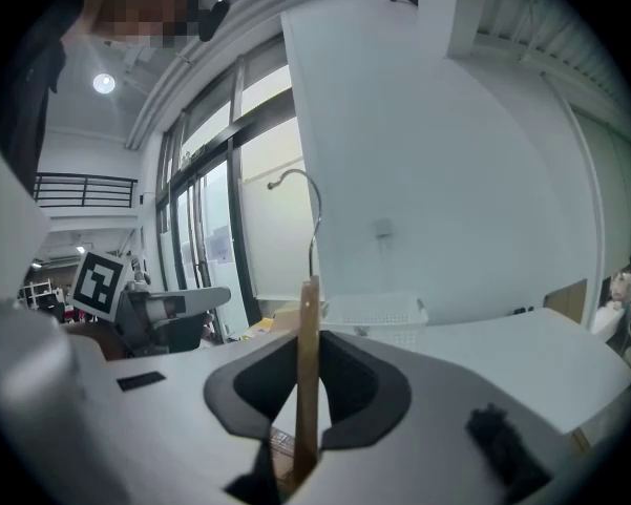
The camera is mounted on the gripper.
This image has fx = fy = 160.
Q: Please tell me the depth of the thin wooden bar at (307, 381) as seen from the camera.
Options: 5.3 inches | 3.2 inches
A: 3.2 inches
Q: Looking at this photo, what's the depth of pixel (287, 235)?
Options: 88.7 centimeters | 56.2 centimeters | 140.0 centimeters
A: 140.0 centimeters
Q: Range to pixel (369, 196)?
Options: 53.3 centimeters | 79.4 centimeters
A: 79.4 centimeters
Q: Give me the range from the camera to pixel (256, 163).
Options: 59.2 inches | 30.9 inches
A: 59.2 inches
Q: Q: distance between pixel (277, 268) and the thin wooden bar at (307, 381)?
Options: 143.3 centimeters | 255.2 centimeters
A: 143.3 centimeters
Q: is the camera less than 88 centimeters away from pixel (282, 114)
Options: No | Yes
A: No
